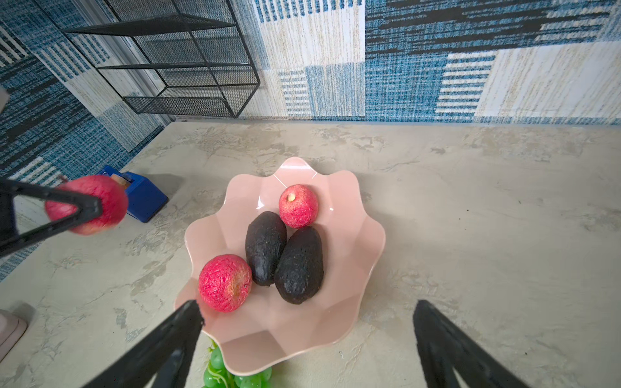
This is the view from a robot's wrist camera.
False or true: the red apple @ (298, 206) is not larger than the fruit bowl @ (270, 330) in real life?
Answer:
true
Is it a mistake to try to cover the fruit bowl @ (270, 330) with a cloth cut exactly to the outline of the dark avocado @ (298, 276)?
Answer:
yes
